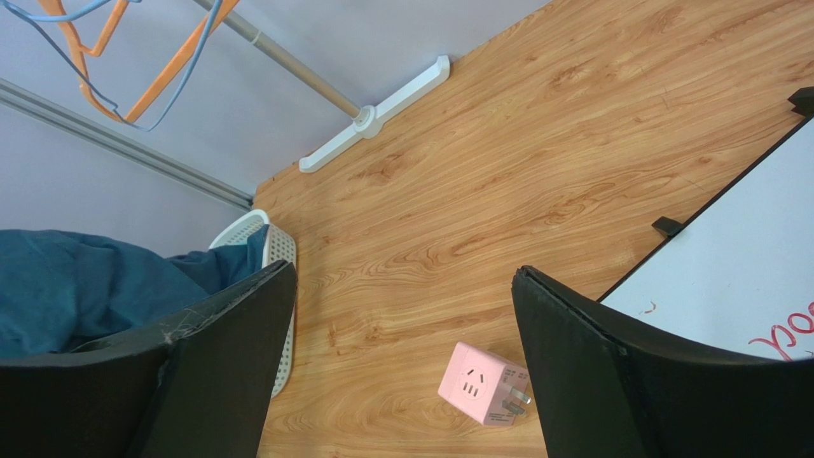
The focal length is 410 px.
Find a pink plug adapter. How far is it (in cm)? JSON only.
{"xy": [484, 382], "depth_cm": 38.3}
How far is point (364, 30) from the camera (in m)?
0.636
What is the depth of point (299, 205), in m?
0.845
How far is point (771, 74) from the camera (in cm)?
37.6
